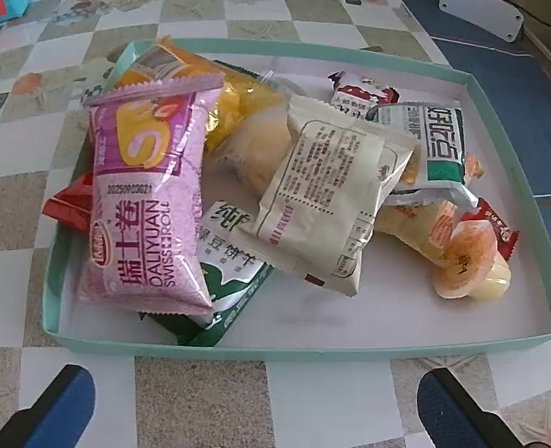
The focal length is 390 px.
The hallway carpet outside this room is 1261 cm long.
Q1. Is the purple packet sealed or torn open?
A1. The purple packet looks sealed.

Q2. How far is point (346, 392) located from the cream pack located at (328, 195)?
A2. 0.098m

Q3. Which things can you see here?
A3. I can see a tray with a green rim, a purple Swiss roll packet, a cream packet, green and white packets, red and yellow wrapped snacks, and a checkered surface underneath.

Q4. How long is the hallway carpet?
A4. The hallway carpet is 1261 cm long.

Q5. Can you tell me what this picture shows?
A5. It shows a green-rimmed tray of assorted wrapped snacks on a checkered surface, with the dark tips of a gripper at the bottom edge.

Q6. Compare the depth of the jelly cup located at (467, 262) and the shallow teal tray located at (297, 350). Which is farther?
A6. the jelly cup

